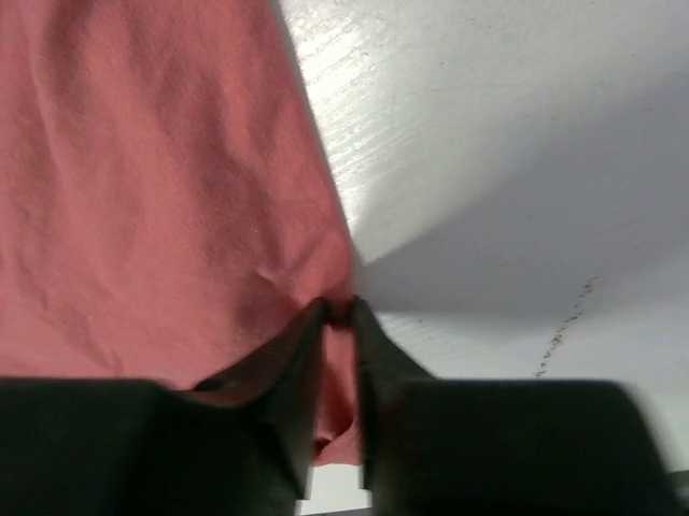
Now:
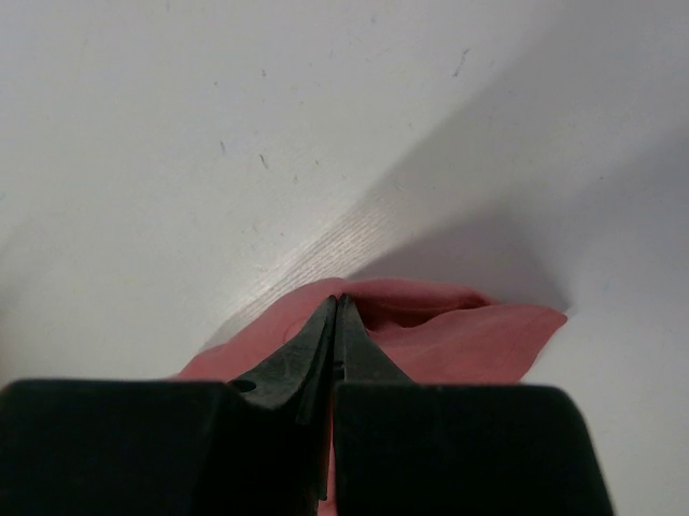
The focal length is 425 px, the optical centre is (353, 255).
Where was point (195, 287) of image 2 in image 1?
out of view
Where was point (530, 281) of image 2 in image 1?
out of view
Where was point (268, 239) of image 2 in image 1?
out of view
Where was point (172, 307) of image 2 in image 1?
out of view
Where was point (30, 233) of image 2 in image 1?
out of view
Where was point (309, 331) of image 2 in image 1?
on the gripper
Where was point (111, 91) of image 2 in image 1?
out of view
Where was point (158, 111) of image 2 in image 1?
out of view
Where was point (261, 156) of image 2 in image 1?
out of view
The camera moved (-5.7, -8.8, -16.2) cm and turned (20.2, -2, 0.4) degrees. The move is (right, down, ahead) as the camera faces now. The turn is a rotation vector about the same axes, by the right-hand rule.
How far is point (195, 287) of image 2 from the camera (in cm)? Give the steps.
Match in image 1: out of view, so can't triangulate
Depth by eye ≈ 34.6 cm
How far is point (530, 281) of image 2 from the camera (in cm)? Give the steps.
Match in image 1: out of view, so can't triangulate
Depth by eye ≈ 26.0 cm
